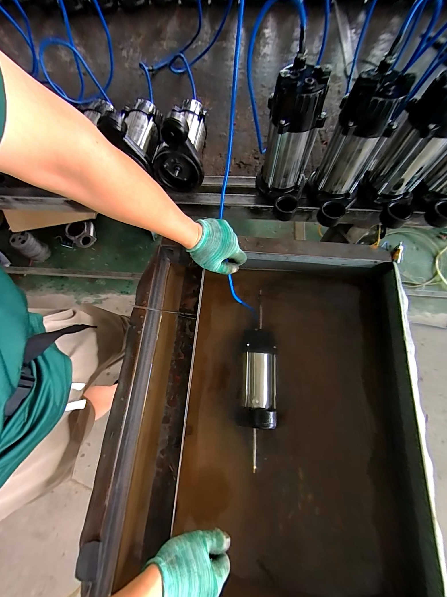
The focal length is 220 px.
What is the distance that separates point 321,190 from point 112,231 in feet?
4.50

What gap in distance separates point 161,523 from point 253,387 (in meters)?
0.29

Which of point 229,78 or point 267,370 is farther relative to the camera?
point 229,78

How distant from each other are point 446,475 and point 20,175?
1.69 m

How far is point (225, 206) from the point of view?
1.939ft

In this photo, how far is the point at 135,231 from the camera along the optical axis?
58.62 inches

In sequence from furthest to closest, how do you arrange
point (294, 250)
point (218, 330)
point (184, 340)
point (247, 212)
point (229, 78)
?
1. point (229, 78)
2. point (218, 330)
3. point (247, 212)
4. point (294, 250)
5. point (184, 340)

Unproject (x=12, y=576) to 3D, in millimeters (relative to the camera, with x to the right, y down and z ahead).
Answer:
(-880, 1157, 936)

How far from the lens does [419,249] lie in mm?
1420

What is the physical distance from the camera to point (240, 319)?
66.0cm

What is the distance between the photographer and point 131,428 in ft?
1.52

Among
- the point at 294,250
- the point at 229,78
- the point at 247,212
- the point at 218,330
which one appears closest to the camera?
the point at 294,250

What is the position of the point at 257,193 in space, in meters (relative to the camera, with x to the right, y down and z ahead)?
(0.090, -0.276, 0.592)

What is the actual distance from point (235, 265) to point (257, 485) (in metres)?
0.54

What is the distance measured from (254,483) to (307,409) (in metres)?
0.23

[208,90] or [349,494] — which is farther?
[208,90]

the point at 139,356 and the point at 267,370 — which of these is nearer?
the point at 139,356

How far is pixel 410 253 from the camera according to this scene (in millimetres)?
1407

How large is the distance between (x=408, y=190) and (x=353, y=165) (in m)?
0.17

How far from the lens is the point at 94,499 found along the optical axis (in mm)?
392

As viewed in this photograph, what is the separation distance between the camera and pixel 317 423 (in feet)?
1.78

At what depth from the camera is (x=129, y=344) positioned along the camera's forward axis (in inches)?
18.90

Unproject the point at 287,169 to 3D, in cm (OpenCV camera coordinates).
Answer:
(14.4, -28.9, 50.3)
